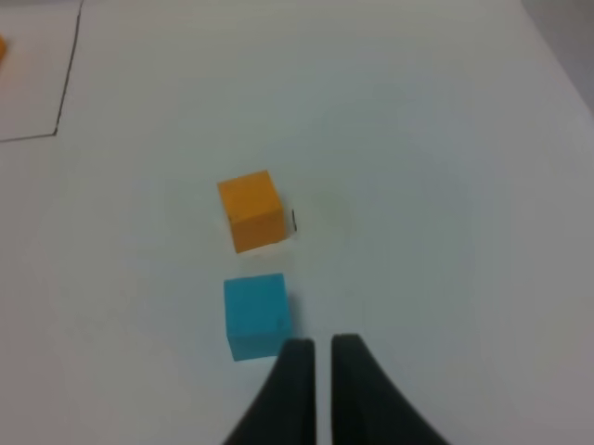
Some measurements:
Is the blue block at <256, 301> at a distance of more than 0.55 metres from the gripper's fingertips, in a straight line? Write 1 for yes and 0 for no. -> 0
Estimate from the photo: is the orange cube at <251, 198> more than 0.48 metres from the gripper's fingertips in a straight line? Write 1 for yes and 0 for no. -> 0
